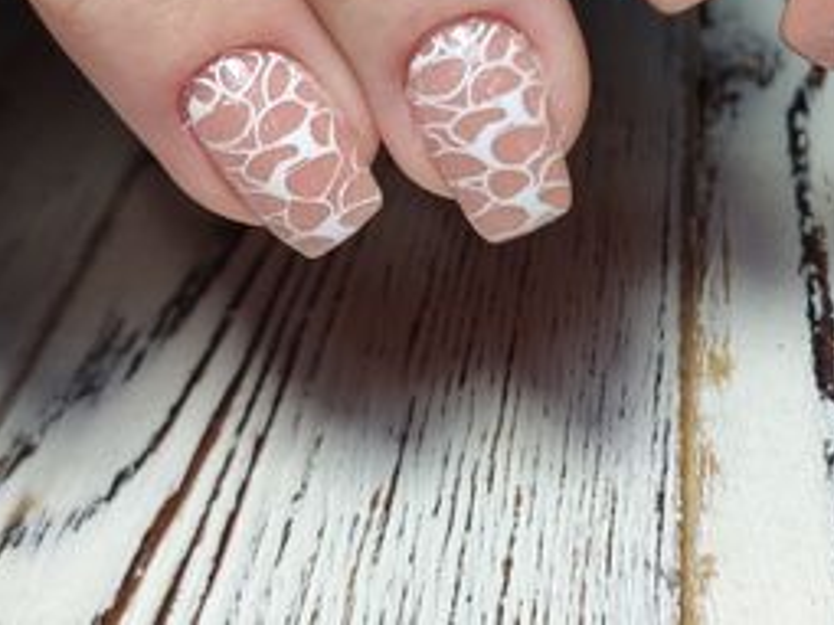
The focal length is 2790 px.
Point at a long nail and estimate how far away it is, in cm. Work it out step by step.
Position in the image: (488, 125)
Edges: (452, 24), (528, 230)
Size in the image = √((528 − 452)² + (230 − 24)²) = 220 px
Physical size ≈ 1.4 cm
Depth = focal length × physical size / size in the image = 2790 × 1.4 / 220 = 17.8 cm
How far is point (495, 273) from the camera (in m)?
0.182
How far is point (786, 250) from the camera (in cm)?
18.2
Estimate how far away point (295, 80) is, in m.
0.171
